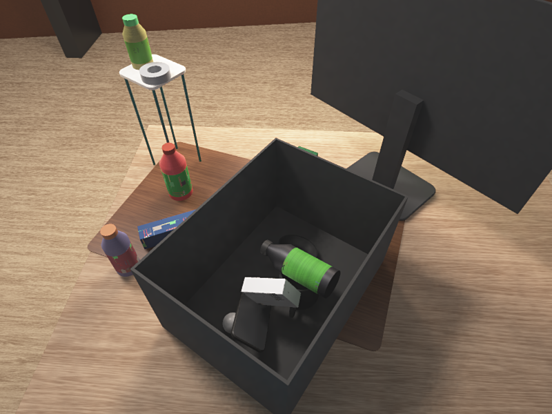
Not the pixel distance, the real one: how far is the monitor located at (x=443, y=90) from the phone located at (x=251, y=323)? A rough figure will do.
~592 mm.
Guess how far the box located at (x=271, y=292) is from the lens. A rough figure will do.
~659 mm.
The spot at (x=12, y=248) farther than the phone located at (x=251, y=323) by? A rough figure will do.
~975 mm.
What's the camera's distance to the spot at (x=237, y=245)? A rough figure will do.
~872 mm.
Along the viewing direction, how far away is the monitor located at (x=443, y=90)? A rough figure will do.
~747 mm.
